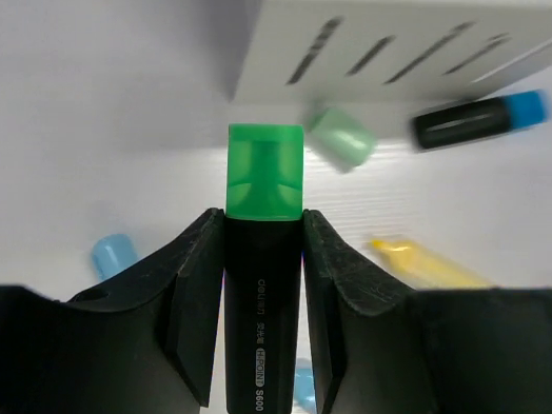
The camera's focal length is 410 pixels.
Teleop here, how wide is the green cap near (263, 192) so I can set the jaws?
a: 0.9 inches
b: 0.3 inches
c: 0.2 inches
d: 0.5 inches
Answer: a
